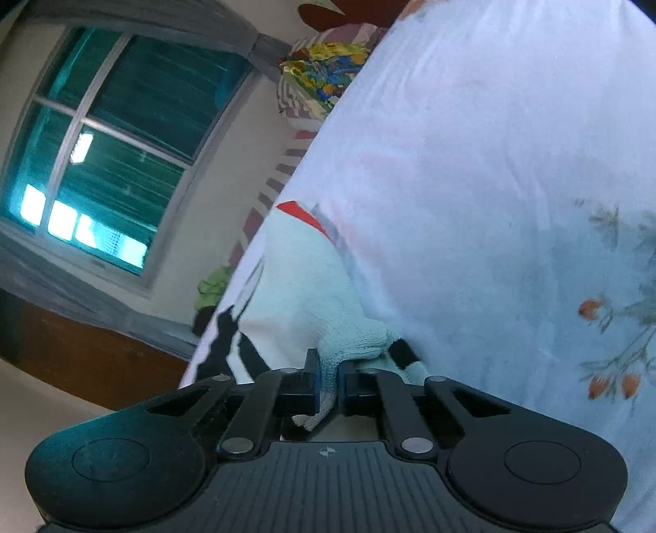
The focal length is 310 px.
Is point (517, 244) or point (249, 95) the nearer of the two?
point (517, 244)

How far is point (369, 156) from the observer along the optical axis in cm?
27.5

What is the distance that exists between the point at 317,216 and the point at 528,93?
0.235 m

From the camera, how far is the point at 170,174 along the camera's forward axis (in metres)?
1.626

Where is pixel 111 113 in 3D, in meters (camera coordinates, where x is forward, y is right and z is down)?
(1.298, -1.343, -1.044)

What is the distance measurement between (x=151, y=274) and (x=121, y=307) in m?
0.319

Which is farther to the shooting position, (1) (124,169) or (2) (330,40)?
(1) (124,169)

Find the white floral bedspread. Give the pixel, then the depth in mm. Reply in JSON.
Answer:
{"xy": [472, 184], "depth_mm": 162}

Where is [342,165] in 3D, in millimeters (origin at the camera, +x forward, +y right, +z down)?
(319, 14, -129)

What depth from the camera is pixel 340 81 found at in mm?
987

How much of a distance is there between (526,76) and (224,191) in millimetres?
1803

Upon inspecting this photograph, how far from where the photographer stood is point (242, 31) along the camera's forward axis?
4.127 feet

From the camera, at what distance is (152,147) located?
4.903 ft

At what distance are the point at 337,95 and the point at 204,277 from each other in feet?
4.541

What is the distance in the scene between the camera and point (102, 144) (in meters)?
1.364

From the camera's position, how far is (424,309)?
16.2 cm

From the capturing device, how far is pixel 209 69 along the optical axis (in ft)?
4.655

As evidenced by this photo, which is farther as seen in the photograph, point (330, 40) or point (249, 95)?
point (249, 95)
